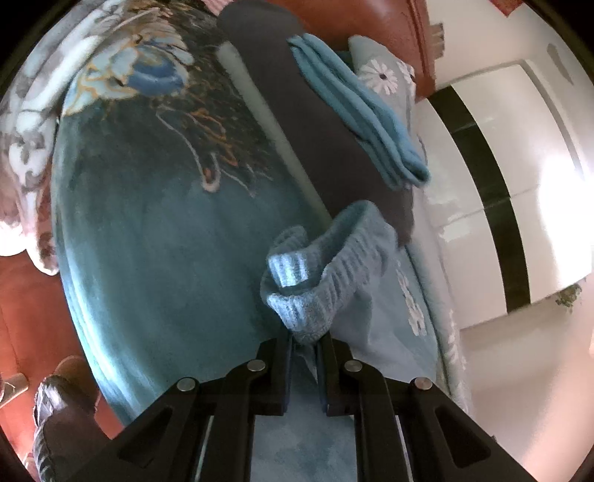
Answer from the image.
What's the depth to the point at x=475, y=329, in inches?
111.8 in.
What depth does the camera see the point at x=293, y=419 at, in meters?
0.119 m.
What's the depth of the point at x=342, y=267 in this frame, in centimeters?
11.1 cm.
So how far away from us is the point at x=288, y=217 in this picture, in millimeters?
187 mm.
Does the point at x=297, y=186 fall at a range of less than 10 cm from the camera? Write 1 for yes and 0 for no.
0
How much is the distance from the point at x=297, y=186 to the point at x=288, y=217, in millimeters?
49 mm.
